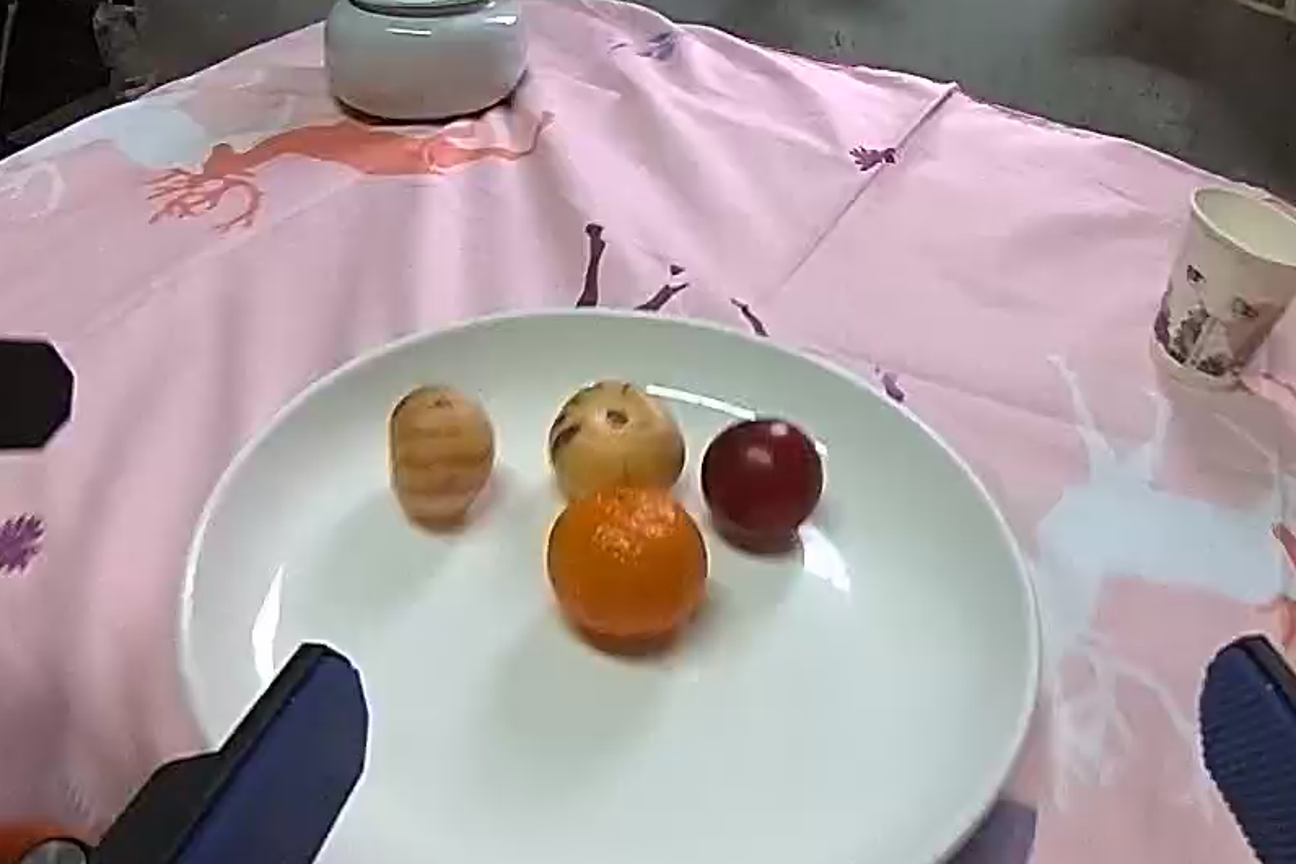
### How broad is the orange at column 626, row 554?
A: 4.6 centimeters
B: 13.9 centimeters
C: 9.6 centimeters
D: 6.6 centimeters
A: 4.6 centimeters

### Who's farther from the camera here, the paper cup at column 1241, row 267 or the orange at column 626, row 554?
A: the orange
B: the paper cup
B: the paper cup

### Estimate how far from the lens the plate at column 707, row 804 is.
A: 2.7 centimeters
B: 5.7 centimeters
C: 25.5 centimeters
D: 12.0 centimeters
C: 25.5 centimeters

